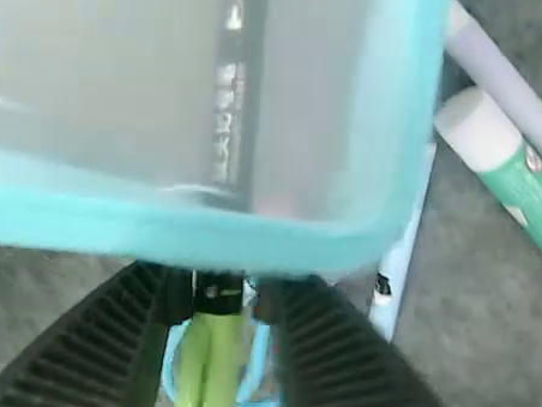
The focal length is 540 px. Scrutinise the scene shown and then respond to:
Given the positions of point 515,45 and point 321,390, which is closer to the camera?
point 321,390

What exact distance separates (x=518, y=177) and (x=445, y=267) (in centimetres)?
4.9

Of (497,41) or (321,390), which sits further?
(497,41)

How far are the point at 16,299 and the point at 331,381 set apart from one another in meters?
0.175

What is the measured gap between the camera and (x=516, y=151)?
7.69 inches

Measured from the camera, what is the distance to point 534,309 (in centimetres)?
23.5

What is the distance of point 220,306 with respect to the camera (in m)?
0.131

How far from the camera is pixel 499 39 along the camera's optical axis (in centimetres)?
18.7

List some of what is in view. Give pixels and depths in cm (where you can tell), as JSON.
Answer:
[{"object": "pale pen", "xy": [495, 64], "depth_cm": 18.5}, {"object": "pouch", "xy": [64, 39]}, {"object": "glue stick", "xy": [521, 184], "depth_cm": 19.5}, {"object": "green pen", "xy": [206, 387], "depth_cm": 13.8}]

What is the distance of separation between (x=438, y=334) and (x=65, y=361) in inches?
7.34

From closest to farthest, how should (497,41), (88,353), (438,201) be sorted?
(88,353)
(497,41)
(438,201)

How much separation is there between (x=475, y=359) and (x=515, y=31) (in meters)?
0.139

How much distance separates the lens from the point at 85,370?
87 millimetres

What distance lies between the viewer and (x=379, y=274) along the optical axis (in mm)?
224

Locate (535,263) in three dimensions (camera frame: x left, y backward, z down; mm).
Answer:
(-106, -226, 24)

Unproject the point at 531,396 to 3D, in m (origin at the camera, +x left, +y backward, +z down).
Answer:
(-0.116, -0.253, 0.086)

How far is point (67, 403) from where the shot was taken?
80mm

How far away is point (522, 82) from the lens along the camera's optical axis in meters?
0.188
